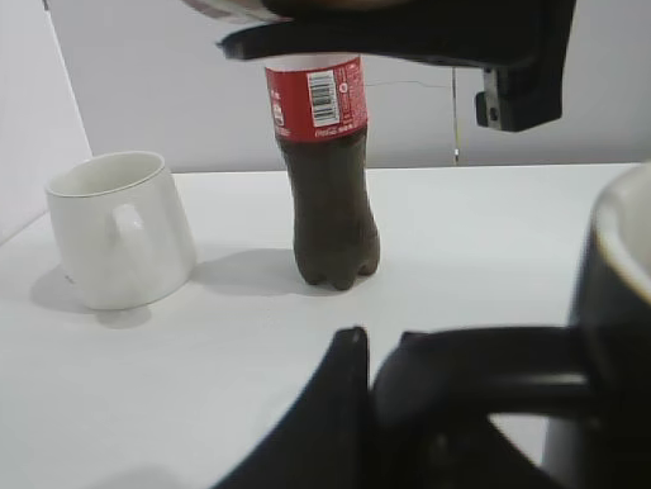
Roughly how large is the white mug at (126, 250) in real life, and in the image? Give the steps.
Real size ≈ 12.0 cm
Opposite edges: (102, 156), (141, 306)
Size in pixels = √((141 - 102)² + (306 - 156)²) = 155 px
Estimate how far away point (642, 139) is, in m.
0.61
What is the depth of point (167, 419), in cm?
33.5
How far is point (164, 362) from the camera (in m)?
0.38
